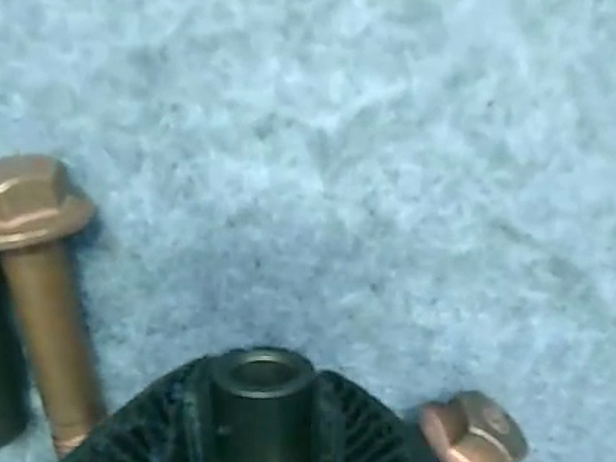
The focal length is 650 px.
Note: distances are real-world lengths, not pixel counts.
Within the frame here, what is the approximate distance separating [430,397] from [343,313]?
0.023 m

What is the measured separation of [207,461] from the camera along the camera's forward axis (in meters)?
0.109

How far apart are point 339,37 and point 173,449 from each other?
6.7cm

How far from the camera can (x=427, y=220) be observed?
10.8 cm

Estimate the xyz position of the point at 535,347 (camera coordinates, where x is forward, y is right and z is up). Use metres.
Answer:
(0.115, 0.040, -0.020)

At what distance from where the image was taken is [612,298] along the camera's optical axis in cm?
11.1

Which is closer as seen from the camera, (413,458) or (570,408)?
(413,458)

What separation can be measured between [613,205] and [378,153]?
0.039m

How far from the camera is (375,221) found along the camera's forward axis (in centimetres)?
10.8

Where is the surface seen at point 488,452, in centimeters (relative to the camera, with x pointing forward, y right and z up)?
(10.6, 2.9, -3.6)

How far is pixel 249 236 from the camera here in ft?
0.360

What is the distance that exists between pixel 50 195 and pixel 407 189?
0.055 meters

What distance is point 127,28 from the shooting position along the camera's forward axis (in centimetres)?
10.0

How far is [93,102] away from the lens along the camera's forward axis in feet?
0.339

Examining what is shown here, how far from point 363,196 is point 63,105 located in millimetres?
50

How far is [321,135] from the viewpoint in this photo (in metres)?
0.104

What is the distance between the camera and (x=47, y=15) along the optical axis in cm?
10.0

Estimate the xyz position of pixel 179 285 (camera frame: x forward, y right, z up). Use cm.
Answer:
(11.3, -2.2, -0.9)

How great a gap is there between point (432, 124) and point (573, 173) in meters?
0.024
